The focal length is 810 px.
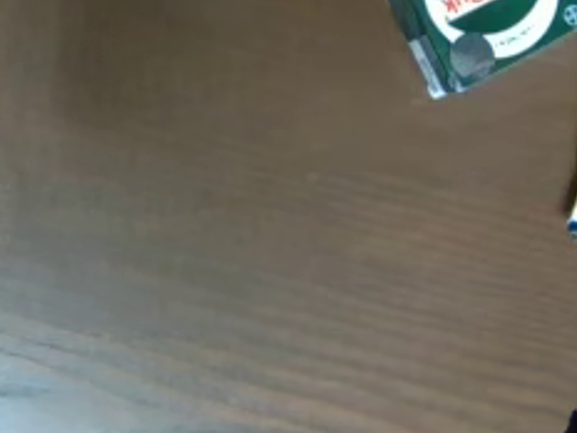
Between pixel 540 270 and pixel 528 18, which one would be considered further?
pixel 540 270

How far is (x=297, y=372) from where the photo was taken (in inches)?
12.74

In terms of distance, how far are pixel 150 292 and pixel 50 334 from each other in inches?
1.59

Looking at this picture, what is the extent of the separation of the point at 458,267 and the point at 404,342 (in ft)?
0.123

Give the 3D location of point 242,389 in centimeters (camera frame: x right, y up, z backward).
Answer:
(-1.9, -6.6, -31.8)

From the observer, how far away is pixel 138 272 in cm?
30.6

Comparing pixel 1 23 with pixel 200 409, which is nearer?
pixel 1 23

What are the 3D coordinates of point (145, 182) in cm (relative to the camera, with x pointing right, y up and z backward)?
(-5.5, 1.3, -30.5)

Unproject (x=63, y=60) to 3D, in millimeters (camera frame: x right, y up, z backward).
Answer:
(-86, 59, -295)

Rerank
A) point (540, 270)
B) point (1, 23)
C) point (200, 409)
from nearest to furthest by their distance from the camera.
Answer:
point (1, 23)
point (200, 409)
point (540, 270)

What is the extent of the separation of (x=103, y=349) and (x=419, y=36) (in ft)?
0.556

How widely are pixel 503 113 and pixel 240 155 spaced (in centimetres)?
11.2

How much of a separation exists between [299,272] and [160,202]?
6.1 cm

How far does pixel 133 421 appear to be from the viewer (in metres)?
0.307

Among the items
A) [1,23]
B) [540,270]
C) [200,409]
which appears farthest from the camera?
[540,270]

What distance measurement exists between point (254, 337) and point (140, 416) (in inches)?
2.08

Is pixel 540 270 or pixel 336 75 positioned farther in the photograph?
pixel 540 270

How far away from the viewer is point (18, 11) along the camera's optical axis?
11.42 inches

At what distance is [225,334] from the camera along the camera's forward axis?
31.5cm

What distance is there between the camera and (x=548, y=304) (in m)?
0.351

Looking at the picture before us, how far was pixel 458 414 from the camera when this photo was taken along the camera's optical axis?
1.122 feet

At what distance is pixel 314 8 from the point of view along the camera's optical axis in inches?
12.63

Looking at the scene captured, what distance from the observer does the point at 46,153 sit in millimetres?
295
